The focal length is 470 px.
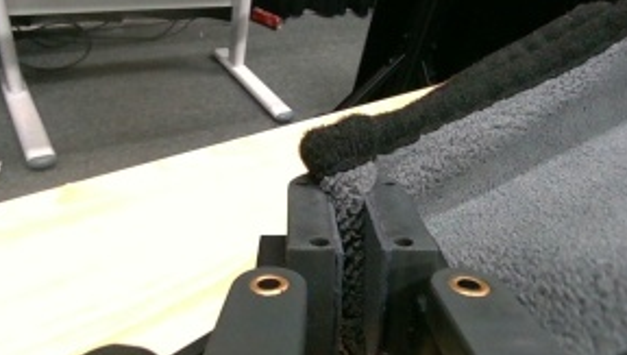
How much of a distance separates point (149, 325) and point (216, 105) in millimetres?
1353

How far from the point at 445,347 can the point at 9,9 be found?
154.3 centimetres

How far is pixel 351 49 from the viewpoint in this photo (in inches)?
84.86

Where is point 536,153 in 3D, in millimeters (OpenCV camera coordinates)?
(67, -7, 145)

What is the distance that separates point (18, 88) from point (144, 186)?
124.9 centimetres

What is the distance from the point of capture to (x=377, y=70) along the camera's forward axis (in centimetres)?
149.3

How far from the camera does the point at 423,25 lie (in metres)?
1.346

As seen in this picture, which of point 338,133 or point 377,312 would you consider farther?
point 338,133

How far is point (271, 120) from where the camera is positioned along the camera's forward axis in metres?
1.554

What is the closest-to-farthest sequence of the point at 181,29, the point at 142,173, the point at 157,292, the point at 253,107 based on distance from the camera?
the point at 157,292 < the point at 142,173 < the point at 253,107 < the point at 181,29

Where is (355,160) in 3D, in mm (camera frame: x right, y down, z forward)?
(10, -4, 111)

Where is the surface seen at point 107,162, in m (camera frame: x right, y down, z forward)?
(-0.548, -0.040, 1.236)

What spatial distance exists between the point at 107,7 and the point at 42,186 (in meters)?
0.608

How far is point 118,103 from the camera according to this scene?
1441 millimetres

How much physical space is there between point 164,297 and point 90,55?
5.217 ft

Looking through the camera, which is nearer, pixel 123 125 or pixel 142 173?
pixel 142 173

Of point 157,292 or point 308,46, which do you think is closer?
point 157,292

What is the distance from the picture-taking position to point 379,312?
3.14 inches

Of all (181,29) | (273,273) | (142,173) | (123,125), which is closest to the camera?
(273,273)

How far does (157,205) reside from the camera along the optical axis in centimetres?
32.5

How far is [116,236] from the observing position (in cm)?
29.8

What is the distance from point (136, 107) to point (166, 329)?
4.316ft

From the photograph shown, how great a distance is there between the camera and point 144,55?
1.695 m
